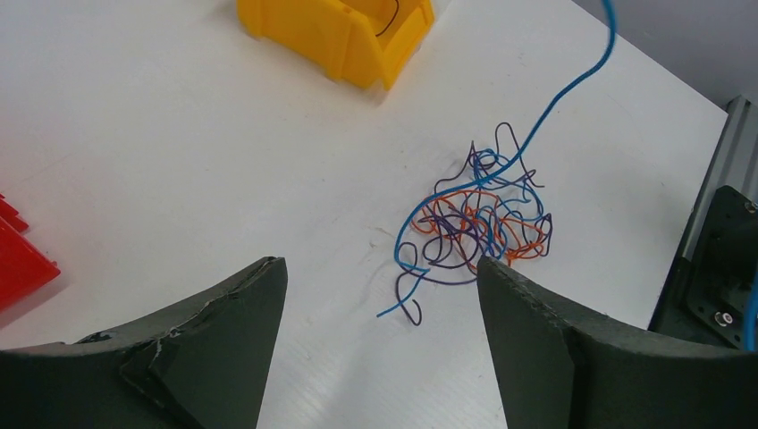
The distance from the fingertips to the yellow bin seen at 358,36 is 251 mm.
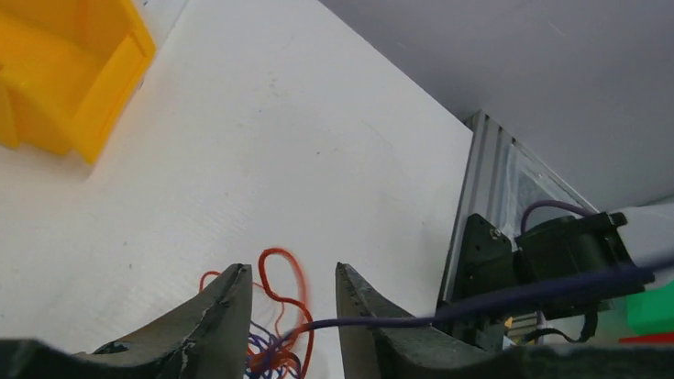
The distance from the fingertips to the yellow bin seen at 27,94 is 193 mm.
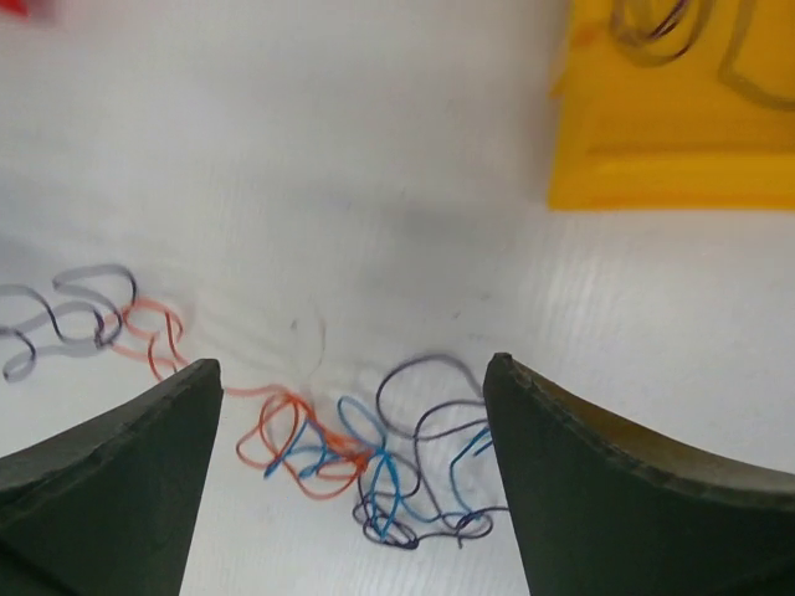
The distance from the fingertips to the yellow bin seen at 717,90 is 204 mm.
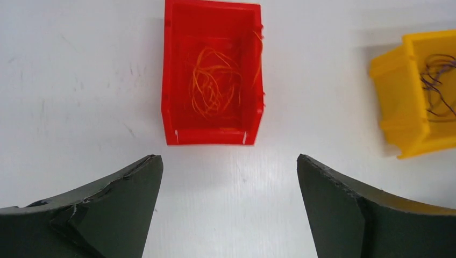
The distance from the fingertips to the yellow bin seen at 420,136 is 333 mm.
